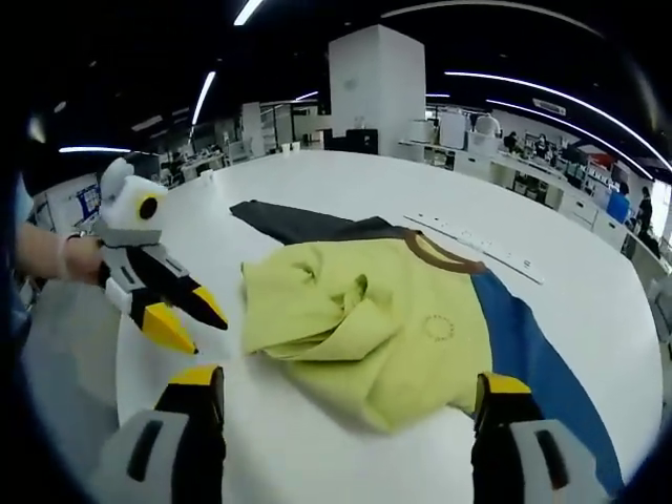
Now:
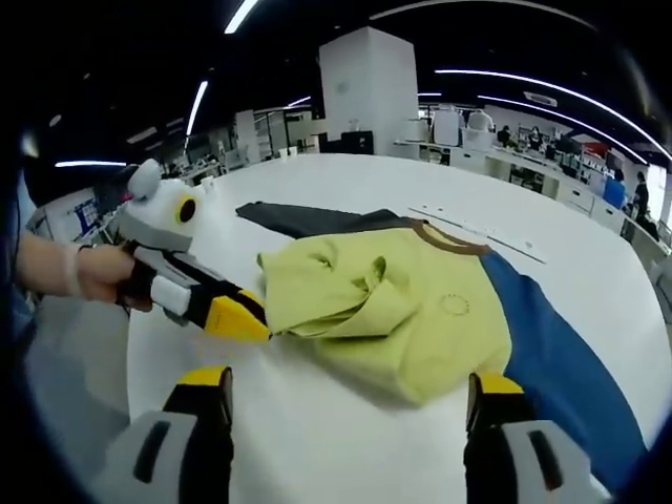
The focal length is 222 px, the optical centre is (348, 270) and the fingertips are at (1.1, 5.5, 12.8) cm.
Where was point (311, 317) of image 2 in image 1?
[286, 337]
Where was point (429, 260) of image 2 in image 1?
[418, 277]
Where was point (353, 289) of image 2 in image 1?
[331, 307]
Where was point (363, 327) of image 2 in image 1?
[335, 350]
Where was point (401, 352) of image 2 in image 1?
[375, 378]
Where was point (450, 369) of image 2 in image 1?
[425, 398]
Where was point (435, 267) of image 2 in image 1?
[422, 284]
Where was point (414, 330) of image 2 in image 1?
[391, 354]
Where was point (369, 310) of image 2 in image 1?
[343, 332]
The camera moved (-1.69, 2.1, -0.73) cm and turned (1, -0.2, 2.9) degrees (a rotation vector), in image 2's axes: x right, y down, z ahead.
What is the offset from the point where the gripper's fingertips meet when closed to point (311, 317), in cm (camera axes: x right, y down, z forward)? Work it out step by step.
Match in image 1: (286, 337)
Lens distortion: too large to triangulate
Depth ≈ 17.0 cm
Right of the camera = (x − centre x) × depth ÷ focal length = (311 − 348) × 17.0 ÷ 222 = -2.8 cm
Down from the camera = (y − centre y) × depth ÷ focal length = (317 − 270) × 17.0 ÷ 222 = 3.6 cm
From the fingertips = (right, down, depth) − fingertips = (-2.8, 3.6, 17.0) − (1.1, 5.5, 12.8) = (-3.9, -1.9, 4.2) cm
If I closed now, would that point be between the fingertips? no
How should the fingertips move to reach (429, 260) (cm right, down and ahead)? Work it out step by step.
Match in image 1: (418, 277)
Lens distortion: small
With the camera's turn undone = (418, 277) rotated by (-1, 0.2, -2.9) degrees = (419, 277)
Disparity in y = 277 − 260 = 17 px
Pixels from centre = 277 − 270 = 7 px
Depth = (focal length × move down − pixels from centre × move ahead) ÷ disparity = (222 × 2.1 − 7 × (-0.73)) ÷ 17 = (466.2 − (-5.11)) ÷ 17 = 471.31 ÷ 17 = 27.7 cm
Right of the camera ≈ 10.7 cm
Down from the camera ≈ -1.2 cm
From the fingertips = (right, down, depth) − fingertips = (10.7, -1.2, 27.7) − (1.1, 5.5, 12.8) = (9.6, -6.7, 14.9) cm
If I closed now, would that point be between the fingertips? no
